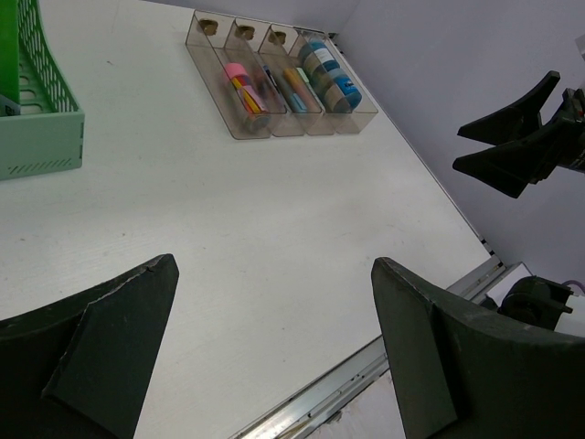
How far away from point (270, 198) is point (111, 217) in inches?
8.80

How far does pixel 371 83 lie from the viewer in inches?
37.28

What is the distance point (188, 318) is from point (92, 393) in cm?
31.8

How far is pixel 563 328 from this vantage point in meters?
0.463

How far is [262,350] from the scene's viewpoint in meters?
0.414

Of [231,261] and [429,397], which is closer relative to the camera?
[429,397]

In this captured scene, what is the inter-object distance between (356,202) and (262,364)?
336mm

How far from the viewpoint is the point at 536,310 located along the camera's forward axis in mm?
485

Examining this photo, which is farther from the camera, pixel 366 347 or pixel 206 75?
pixel 206 75

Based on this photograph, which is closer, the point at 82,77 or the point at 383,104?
the point at 82,77

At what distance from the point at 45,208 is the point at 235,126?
304mm

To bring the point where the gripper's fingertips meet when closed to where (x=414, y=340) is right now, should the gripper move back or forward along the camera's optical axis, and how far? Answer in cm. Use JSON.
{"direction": "back", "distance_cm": 4.9}

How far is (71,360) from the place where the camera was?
7.9cm

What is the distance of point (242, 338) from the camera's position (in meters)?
0.411

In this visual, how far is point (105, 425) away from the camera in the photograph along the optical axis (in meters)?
0.095

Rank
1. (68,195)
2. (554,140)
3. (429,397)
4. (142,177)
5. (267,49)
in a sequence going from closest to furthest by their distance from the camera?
(429,397) < (554,140) < (68,195) < (142,177) < (267,49)

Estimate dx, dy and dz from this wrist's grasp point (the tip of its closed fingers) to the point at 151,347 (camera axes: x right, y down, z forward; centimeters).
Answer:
(-4.2, 2.7, -2.5)

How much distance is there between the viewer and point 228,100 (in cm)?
61.1

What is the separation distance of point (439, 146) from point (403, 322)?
0.839 meters

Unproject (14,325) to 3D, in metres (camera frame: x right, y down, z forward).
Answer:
(-0.059, 0.022, 0.077)

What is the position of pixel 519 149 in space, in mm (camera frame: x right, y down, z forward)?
(252, -79, 382)

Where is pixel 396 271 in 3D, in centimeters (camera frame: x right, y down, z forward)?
(3.7, 1.6, 12.1)

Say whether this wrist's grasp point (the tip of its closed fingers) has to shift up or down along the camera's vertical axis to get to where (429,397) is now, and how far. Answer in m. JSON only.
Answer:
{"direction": "down", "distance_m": 0.027}

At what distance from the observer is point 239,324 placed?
0.418m

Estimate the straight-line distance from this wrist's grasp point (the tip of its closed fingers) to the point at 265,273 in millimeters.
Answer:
325

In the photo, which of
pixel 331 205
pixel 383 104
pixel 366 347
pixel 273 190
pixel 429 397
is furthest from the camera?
pixel 383 104

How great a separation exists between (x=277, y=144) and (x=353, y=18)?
0.560 metres
